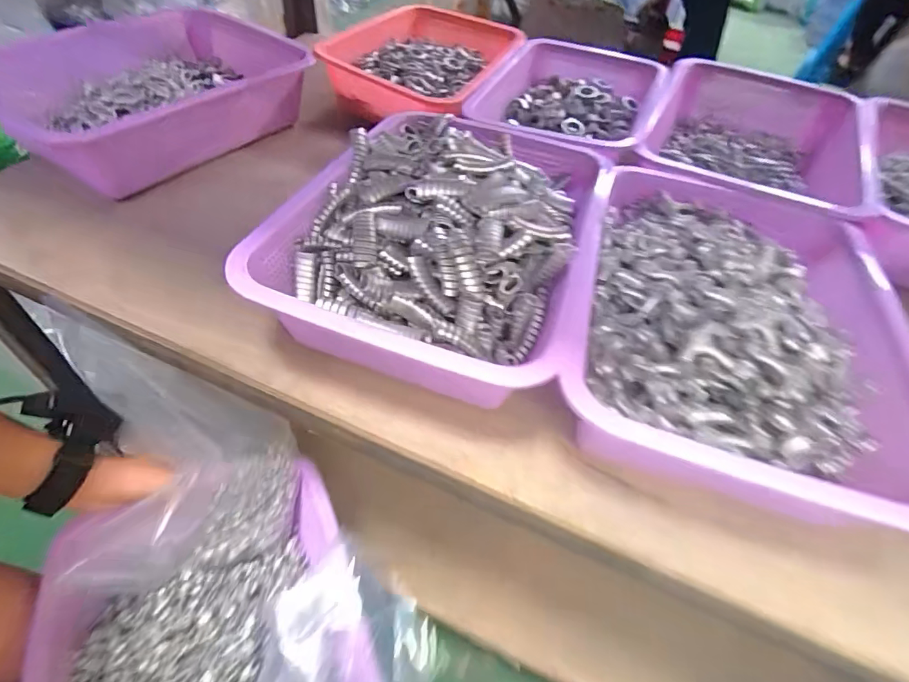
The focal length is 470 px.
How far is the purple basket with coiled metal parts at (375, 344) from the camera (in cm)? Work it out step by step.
Endpoints: (228, 255), (565, 333)
Physical size ≈ 29.0 cm
Size in pixels = sqrt((565 - 228)^2 + (333 - 255)^2) = 346 px
Distance = focal length * physical size / size in pixels = 470 * 29.0 / 346 = 39.4 cm
